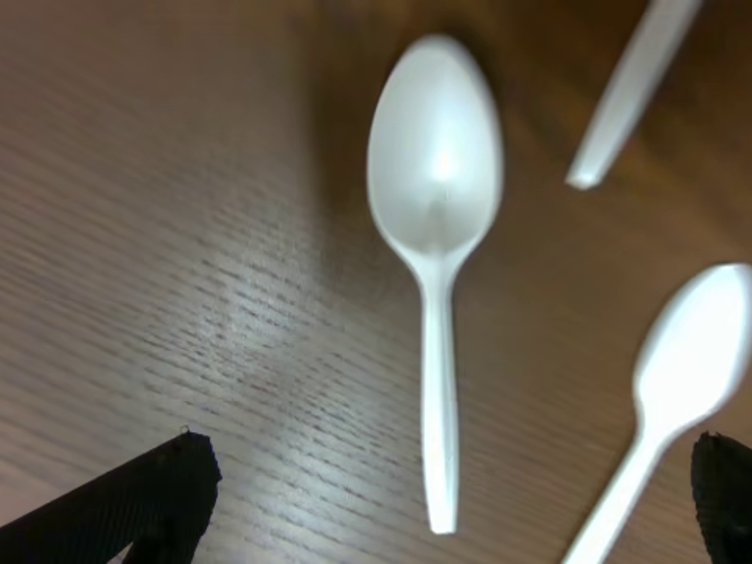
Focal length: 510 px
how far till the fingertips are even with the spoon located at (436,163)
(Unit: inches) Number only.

3.1

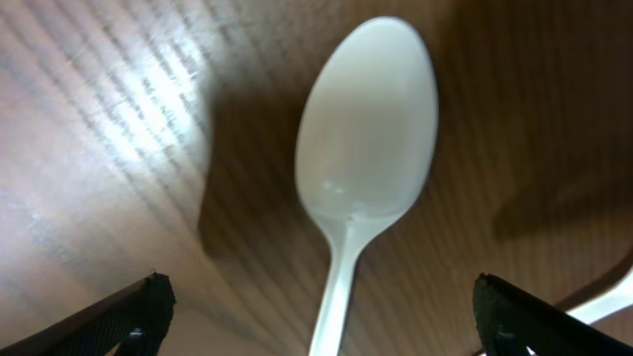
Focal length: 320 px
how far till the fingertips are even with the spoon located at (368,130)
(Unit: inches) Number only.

0.5

